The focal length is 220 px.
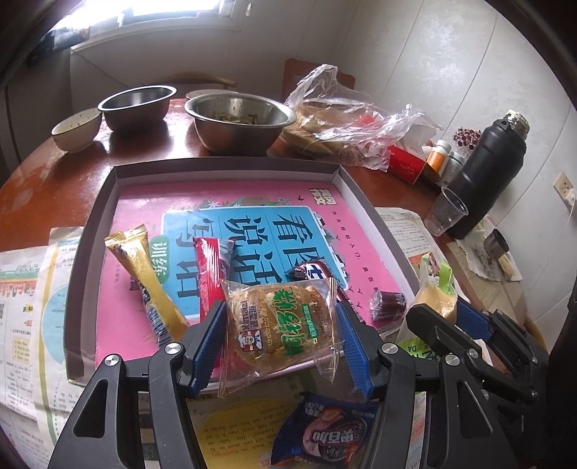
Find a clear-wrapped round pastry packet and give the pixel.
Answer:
(281, 325)

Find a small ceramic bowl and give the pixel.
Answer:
[76,130]

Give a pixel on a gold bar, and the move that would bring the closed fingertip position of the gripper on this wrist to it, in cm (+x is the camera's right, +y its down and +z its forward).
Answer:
(144, 274), offset (-9.5, -1.6, 0.0)

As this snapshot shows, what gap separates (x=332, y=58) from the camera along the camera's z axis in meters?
0.98

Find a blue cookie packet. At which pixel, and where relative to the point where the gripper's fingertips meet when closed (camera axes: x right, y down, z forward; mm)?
(325, 429), offset (28, 88, -20)

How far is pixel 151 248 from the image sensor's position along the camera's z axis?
17.7cm

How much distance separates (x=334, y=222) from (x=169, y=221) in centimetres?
18.6

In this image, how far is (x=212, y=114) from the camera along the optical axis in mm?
319

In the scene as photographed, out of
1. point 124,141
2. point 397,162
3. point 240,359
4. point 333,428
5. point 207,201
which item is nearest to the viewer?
point 240,359

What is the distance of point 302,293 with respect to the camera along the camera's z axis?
11.6cm

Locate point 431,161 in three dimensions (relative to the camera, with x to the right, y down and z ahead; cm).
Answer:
(37.9, -21.9, 45.1)

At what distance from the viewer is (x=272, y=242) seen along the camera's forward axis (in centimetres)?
21.8

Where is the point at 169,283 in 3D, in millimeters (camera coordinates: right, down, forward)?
(-94, 29, 164)

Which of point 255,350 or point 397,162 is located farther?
point 397,162

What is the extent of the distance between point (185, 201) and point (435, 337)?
0.25m

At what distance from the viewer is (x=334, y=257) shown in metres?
0.23

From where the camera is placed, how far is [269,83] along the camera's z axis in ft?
3.36

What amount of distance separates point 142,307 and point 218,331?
9.2 cm

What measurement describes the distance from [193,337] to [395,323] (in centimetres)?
17.2

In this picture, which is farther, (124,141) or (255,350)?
(124,141)

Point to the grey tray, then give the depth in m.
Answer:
(224, 168), 0.250 m

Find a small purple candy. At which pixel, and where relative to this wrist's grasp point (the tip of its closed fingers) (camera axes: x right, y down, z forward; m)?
[388, 305], offset (0.091, 0.016, 0.044)

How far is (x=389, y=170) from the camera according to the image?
1.423 ft
